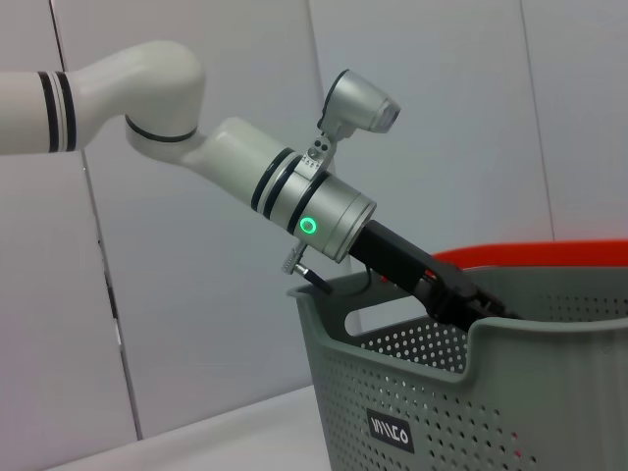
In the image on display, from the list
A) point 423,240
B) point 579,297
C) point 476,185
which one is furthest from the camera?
point 423,240

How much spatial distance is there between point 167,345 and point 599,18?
650mm

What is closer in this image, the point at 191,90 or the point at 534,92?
the point at 191,90

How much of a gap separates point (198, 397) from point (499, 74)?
582 millimetres

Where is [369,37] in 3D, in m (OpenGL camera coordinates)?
(0.067, 0.271, -0.808)

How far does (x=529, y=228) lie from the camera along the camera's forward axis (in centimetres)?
63.3

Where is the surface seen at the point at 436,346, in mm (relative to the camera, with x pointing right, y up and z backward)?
(127, -119, -650)

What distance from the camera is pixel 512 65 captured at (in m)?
0.611

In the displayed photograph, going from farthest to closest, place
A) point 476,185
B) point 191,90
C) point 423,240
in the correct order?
point 423,240, point 476,185, point 191,90

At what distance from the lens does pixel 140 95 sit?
477mm

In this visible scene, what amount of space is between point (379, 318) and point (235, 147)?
490mm

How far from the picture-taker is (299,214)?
1.669 feet

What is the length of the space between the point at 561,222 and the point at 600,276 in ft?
0.239

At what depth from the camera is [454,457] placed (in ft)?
1.204

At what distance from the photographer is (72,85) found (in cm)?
47.1

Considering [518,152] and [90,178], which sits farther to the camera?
[90,178]

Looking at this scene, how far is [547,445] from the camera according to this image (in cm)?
30.4

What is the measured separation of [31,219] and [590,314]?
667 mm

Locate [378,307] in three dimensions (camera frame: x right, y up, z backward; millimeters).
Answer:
(92, -109, -933)

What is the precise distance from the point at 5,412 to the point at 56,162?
0.325m

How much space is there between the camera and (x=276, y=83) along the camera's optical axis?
2.988 feet

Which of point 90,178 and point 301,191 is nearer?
point 301,191

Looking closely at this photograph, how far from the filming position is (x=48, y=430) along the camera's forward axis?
77.3 cm
